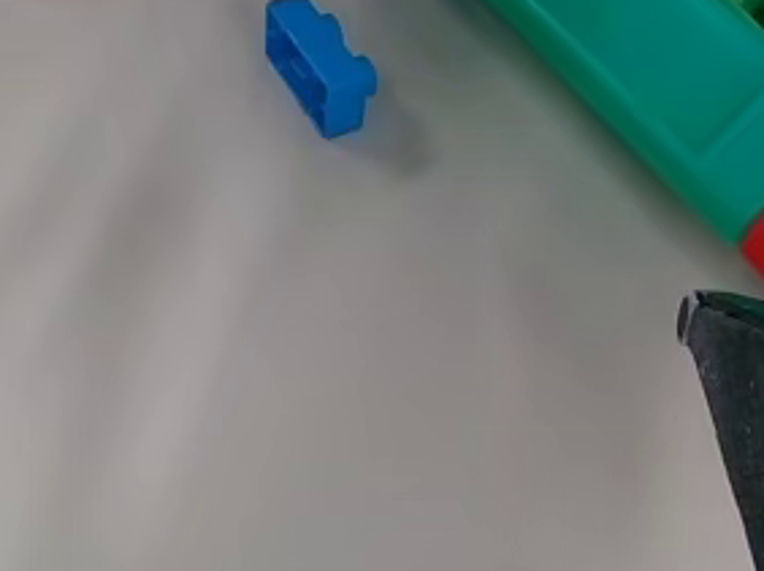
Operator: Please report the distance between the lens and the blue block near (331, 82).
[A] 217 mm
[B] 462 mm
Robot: A
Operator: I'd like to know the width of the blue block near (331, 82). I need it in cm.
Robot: 1.5 cm
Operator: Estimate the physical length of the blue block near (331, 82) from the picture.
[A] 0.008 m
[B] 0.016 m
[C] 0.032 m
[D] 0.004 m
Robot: C
